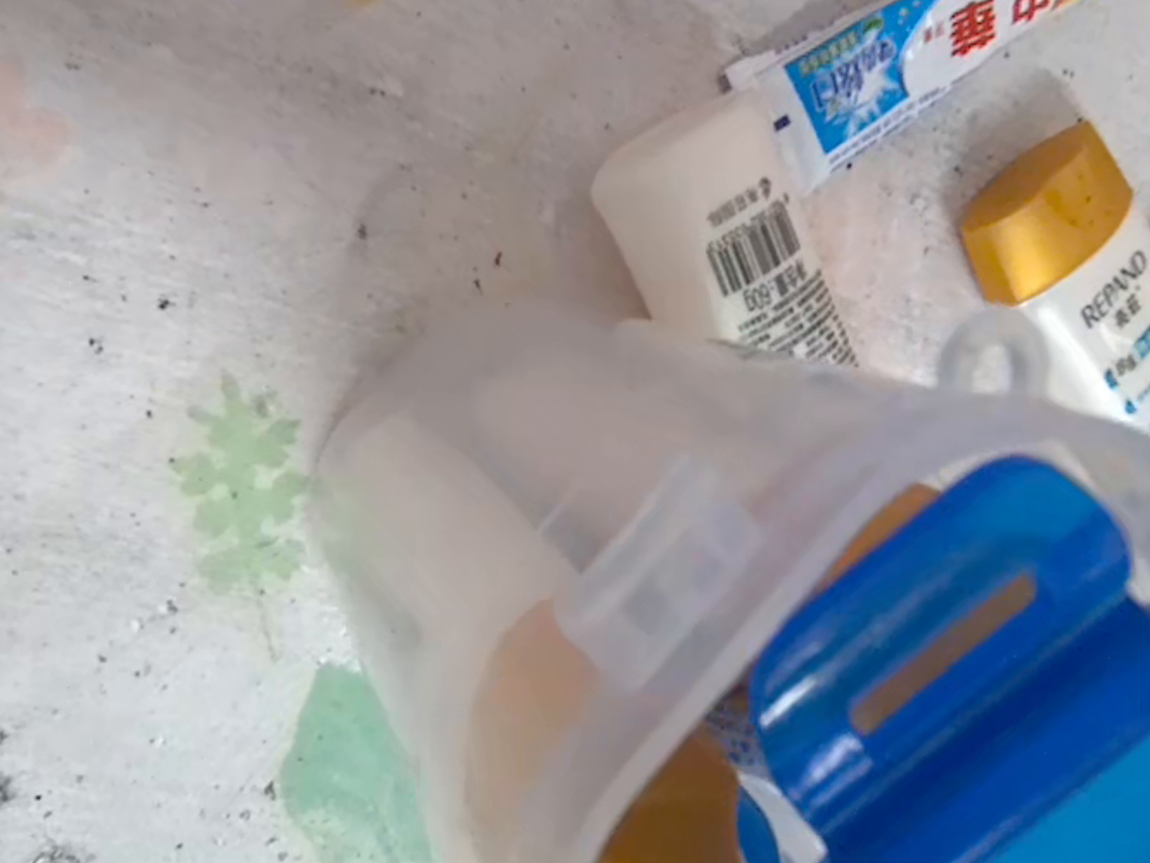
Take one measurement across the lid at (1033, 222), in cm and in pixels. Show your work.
Physical size ≈ 3.8 cm
Edge pixels: (972, 269), (1114, 162)
Size in the image = √((1114 - 972)² + (269 - 162)²) = 178 px
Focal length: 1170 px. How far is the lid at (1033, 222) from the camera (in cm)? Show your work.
Distance from the camera = focal length × physical size / size in the image = 1170 × 3.8 / 178 = 25.0 cm
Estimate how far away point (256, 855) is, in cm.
20.7
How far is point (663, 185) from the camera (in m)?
0.21
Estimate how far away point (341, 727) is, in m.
0.21
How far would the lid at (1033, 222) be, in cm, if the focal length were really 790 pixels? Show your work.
Distance from the camera = focal length × physical size / size in the image = 790 × 3.8 / 178 = 16.9 cm
